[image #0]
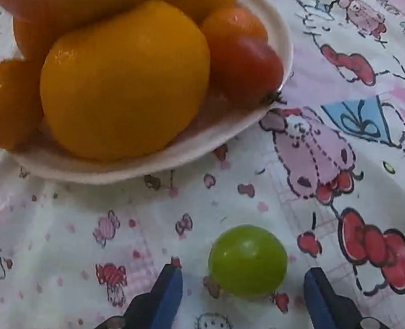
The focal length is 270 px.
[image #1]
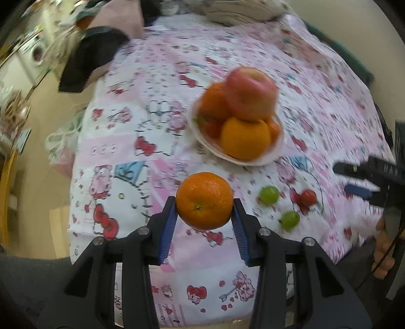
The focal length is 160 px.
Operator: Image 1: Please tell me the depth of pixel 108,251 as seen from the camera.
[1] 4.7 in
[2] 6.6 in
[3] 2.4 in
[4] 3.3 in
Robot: 3
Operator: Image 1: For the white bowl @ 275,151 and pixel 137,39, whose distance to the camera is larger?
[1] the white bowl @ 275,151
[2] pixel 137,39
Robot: 2
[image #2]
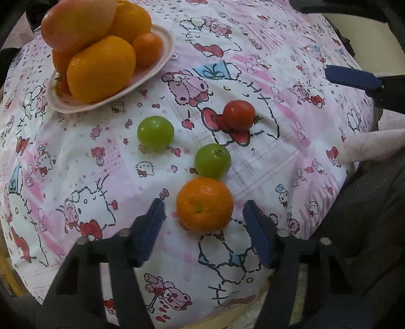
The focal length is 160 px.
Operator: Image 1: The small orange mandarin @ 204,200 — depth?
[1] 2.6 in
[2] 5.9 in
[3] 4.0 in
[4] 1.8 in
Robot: 3
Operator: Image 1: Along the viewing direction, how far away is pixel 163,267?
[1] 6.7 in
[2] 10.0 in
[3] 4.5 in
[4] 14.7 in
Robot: 1
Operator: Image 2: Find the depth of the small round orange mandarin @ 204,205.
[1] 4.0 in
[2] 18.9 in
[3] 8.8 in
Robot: 1
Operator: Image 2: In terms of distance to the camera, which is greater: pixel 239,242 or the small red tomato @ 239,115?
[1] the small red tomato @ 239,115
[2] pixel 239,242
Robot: 1
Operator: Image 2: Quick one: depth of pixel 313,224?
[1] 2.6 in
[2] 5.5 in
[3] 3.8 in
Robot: 2
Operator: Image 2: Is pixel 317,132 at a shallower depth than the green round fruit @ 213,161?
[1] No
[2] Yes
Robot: 1
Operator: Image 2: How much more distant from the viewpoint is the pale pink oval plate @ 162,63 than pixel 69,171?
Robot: 1.1 in
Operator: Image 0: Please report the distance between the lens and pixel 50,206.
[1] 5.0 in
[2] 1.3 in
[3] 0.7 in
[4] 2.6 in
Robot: 1
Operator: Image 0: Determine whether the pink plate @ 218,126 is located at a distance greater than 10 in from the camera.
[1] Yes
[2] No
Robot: 2
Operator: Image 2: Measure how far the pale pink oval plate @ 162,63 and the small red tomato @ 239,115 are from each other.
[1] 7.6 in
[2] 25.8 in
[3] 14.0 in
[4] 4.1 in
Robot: 4
